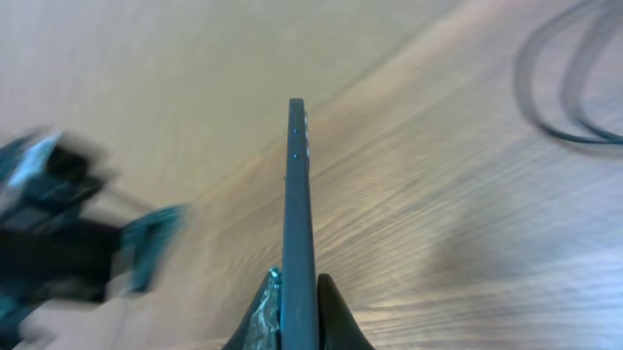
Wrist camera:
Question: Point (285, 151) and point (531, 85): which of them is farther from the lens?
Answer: point (285, 151)

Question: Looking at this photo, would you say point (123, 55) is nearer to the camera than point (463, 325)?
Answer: no

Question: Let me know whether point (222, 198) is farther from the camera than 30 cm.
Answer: yes

